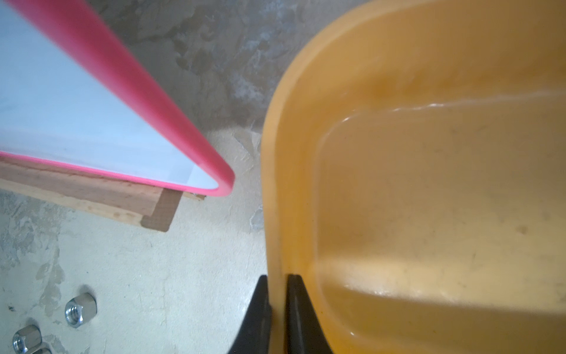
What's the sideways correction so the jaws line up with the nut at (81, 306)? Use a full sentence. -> Laterally, the nut at (81, 306) lies away from the gripper tips by 206 mm left.
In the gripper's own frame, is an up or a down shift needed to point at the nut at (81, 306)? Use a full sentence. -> In the gripper's own frame, the vertical direction toward the nut at (81, 306) is down.
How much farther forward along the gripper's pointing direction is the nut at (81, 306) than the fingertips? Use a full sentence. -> In the gripper's forward direction, the gap from the tips to the nut at (81, 306) measures 63 mm.
